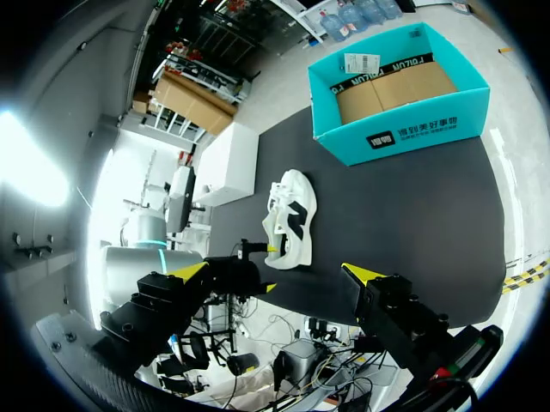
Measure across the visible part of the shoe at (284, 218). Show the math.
True size ≈ 12.0 cm
Edge pixels: (266, 217), (310, 221)
Size in pixels = sqrt((310 - 266)^2 + (221 - 217)^2) = 44 px
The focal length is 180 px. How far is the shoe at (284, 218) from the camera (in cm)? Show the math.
Depth = focal length * true size / size in pixels = 180 * 12.0 / 44 = 49.1 cm
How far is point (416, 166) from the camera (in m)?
0.316
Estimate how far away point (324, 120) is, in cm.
40.0
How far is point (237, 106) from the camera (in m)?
3.330
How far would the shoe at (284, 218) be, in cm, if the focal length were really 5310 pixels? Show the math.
Depth = focal length * true size / size in pixels = 5310 * 12.0 / 44 = 1448.2 cm
